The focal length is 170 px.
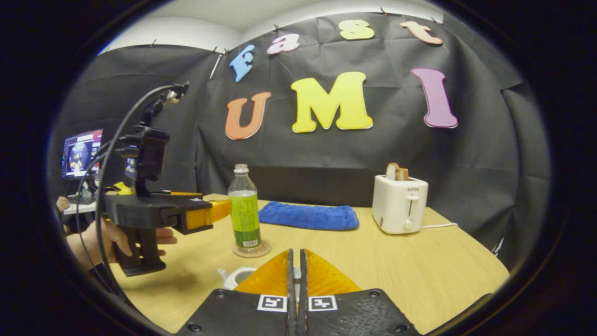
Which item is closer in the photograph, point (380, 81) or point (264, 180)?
point (380, 81)

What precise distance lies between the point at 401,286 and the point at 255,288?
26.5 centimetres

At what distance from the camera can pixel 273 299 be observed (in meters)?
0.060

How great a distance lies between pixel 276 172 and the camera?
79.3 centimetres

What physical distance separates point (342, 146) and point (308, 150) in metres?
0.152

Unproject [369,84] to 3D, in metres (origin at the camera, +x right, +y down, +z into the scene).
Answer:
(0.304, -0.414, 0.590)

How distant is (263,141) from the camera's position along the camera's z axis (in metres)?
0.835

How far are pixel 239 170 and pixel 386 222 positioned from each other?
40.9 centimetres

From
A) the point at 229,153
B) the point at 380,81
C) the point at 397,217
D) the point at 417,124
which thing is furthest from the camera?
the point at 229,153

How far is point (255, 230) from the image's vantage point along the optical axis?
1.080 ft

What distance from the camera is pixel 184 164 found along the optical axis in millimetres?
920

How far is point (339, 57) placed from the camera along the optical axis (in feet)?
2.135

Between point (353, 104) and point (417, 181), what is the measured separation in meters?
0.441

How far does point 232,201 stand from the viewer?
31.3cm

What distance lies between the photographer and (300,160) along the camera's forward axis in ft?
2.452

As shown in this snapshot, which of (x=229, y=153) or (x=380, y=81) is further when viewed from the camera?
(x=229, y=153)

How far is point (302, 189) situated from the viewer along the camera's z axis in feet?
2.446

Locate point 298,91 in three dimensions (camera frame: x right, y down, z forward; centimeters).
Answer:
(-0.1, -43.5, 75.5)

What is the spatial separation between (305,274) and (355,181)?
1.966 feet

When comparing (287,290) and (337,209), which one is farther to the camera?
(337,209)

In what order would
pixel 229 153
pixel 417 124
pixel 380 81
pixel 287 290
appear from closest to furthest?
1. pixel 287 290
2. pixel 417 124
3. pixel 380 81
4. pixel 229 153

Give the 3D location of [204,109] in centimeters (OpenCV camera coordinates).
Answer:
(-67.9, -48.9, 100.7)

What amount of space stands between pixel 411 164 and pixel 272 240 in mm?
571
